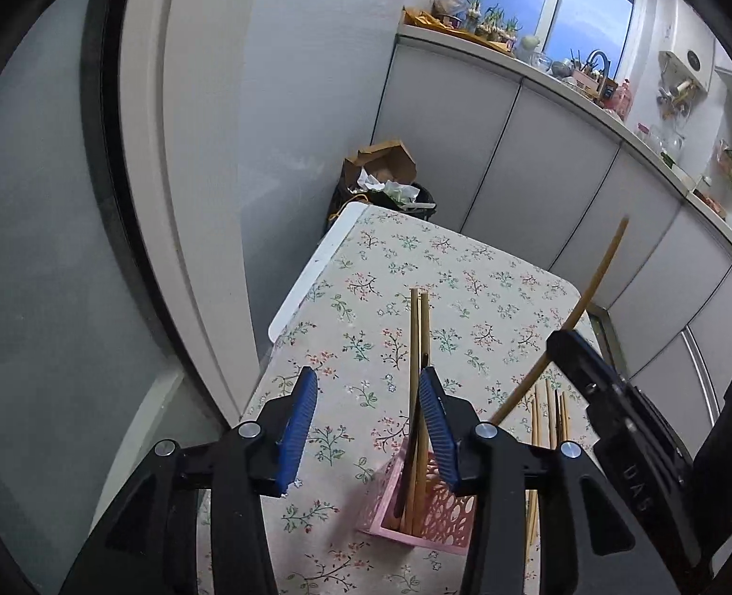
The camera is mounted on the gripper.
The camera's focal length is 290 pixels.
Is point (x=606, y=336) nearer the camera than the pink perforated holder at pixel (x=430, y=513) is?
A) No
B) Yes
A)

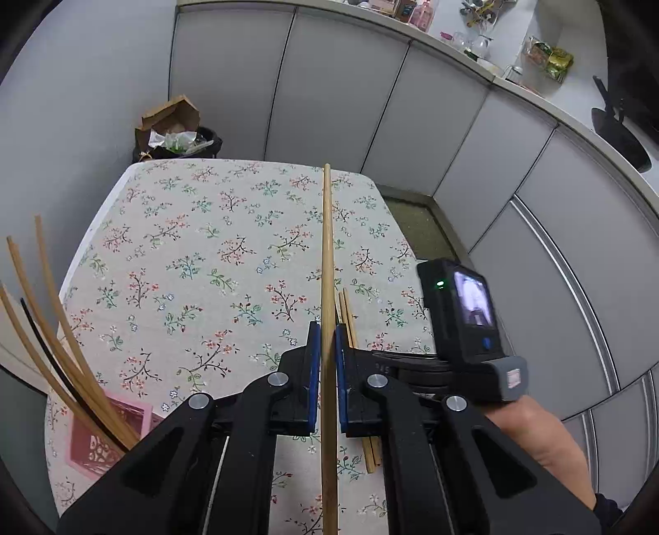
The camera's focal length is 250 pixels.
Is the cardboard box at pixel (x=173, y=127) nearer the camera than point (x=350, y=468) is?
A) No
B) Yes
A)

